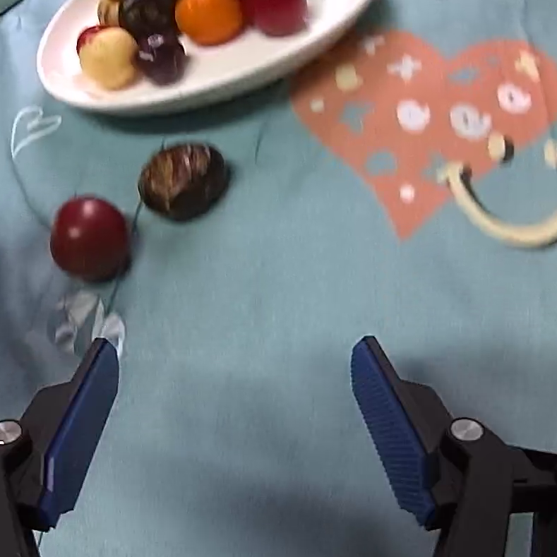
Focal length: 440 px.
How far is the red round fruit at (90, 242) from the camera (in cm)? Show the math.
Physical size ≈ 3.9 cm
Edge pixels: (90, 196), (90, 280)
Apparent size = 280 - 196 = 84 px
Depth = focal length × physical size / apparent size = 440 × 3.9 / 84 = 20.4 cm
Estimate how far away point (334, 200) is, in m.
0.190
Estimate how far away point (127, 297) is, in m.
0.198
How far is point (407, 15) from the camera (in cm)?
23.1
